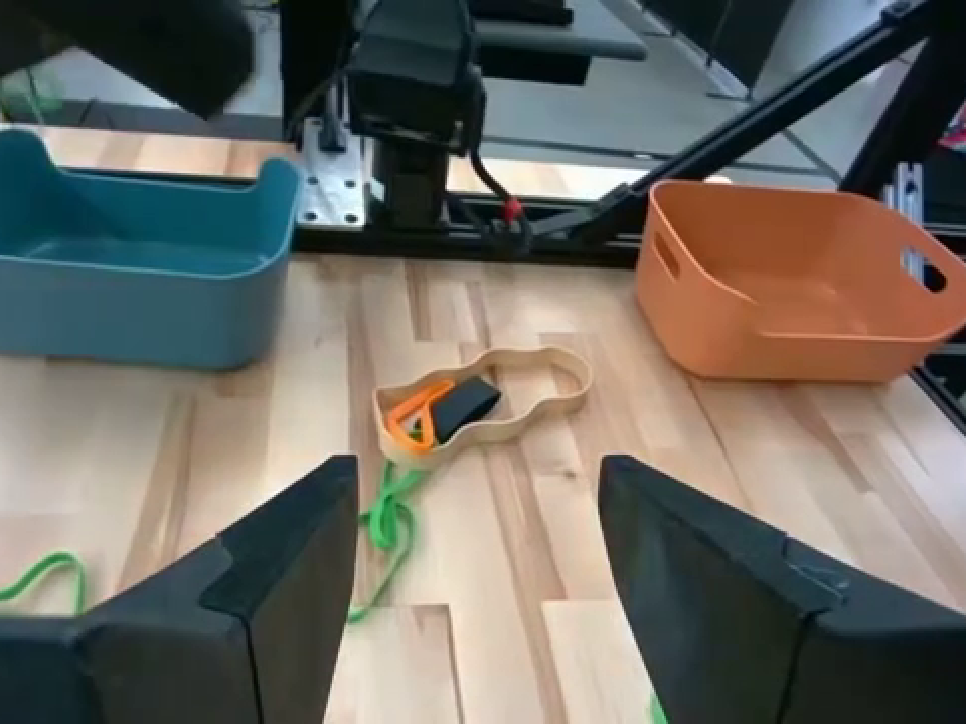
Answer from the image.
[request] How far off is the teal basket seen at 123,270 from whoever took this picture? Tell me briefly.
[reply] It's 31.9 cm away.
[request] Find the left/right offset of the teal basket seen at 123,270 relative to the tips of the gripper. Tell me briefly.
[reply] My estimate is 15.8 cm left.
